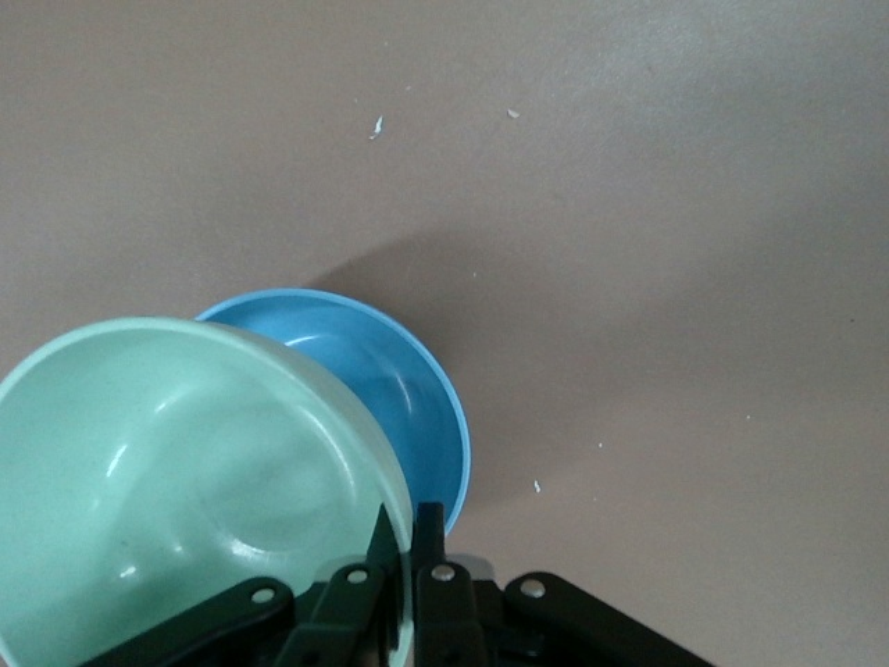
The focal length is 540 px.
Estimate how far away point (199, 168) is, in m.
0.239
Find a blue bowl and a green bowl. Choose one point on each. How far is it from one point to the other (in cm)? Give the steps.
Blue bowl: at (356, 341), depth ≈ 23.9 cm
Green bowl: at (184, 459), depth ≈ 18.7 cm
Gap across the image ≈ 6.6 cm
Depth gap = 23.9 - 18.7 = 5.2 cm
Total distance = √(gap across the image² + depth gap²) = √(6.6² + 5.2²) = 8.4 cm
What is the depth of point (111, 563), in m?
0.176
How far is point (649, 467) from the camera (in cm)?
26.2
